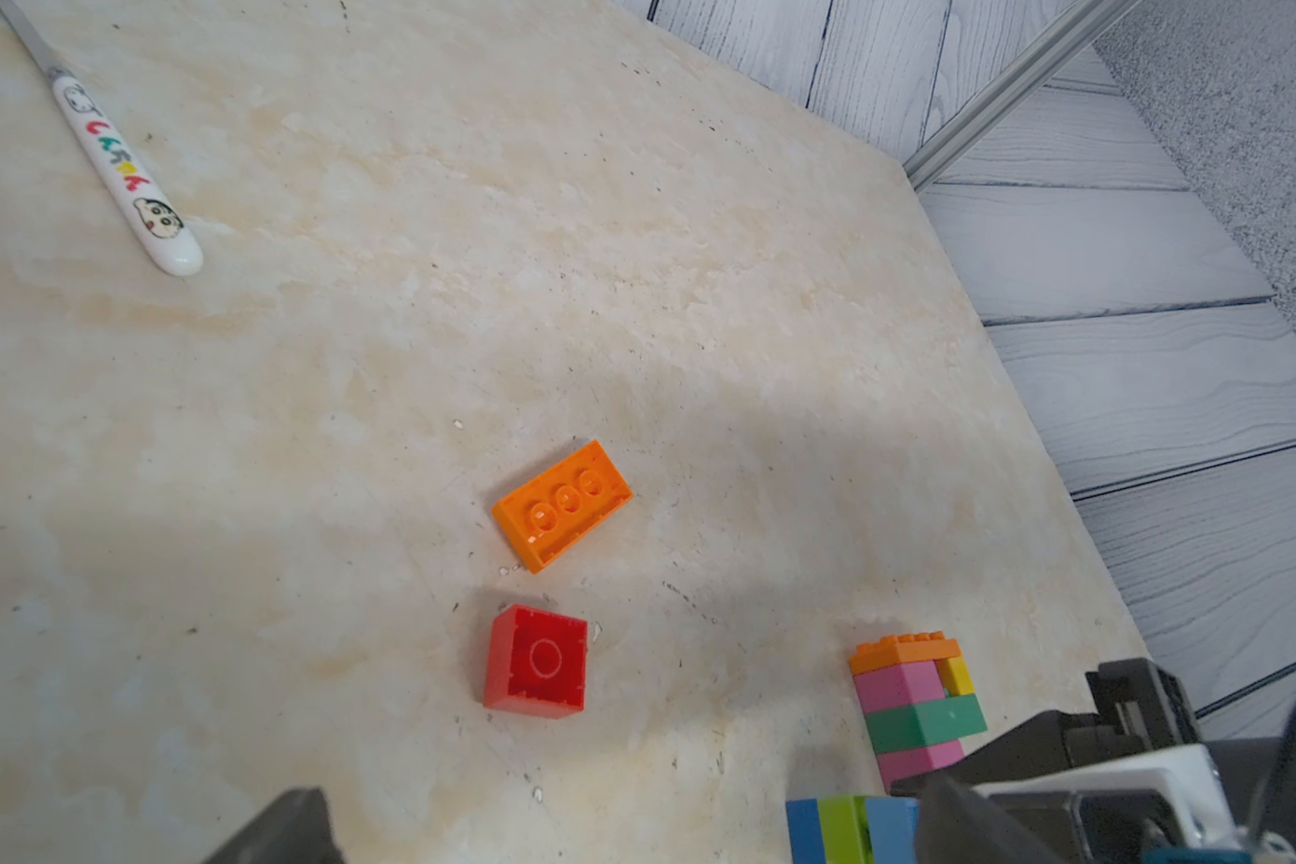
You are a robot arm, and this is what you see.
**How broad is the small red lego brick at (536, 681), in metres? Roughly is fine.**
About 0.04 m, judging by the image.

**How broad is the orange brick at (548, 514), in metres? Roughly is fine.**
About 0.03 m, judging by the image.

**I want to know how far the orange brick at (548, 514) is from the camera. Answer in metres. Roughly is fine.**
Roughly 0.27 m from the viewpoint.

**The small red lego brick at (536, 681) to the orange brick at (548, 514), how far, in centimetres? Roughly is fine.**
Straight line: 7 cm.

